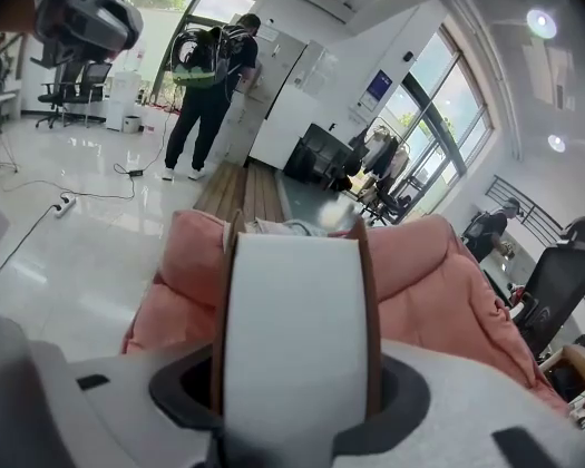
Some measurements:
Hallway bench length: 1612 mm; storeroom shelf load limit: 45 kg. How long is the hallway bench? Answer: The hallway bench is 1612 mm long.
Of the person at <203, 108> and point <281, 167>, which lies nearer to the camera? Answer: the person at <203, 108>
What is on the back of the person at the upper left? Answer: A backpack
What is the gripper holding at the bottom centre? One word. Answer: Box
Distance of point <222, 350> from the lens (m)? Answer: 0.06 m
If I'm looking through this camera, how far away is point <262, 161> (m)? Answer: 2.19 m
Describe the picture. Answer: A gripper holds a white and brown box in front of a pink padded seat, in a bright office with people, chairs and large windows.
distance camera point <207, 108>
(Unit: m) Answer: 1.15 m
